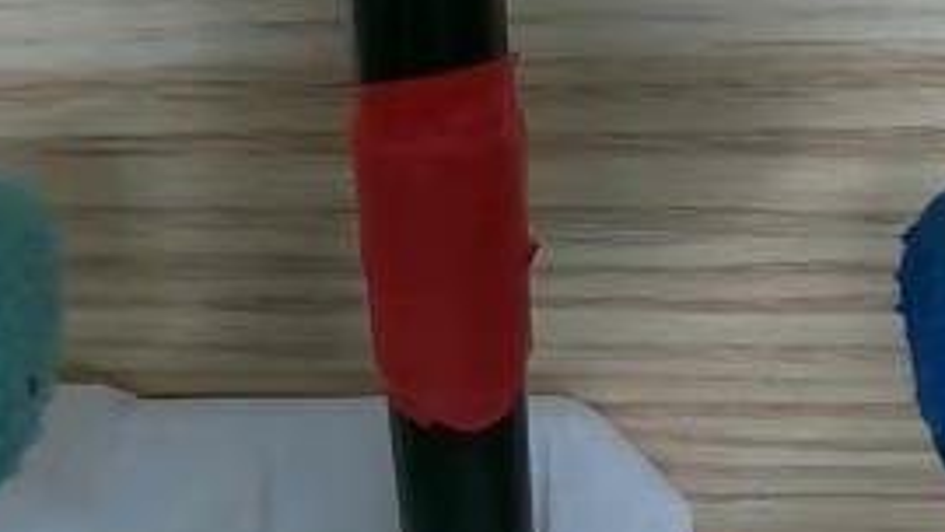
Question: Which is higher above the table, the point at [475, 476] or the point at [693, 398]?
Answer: point at [475, 476]

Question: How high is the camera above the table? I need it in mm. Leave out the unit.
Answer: 123

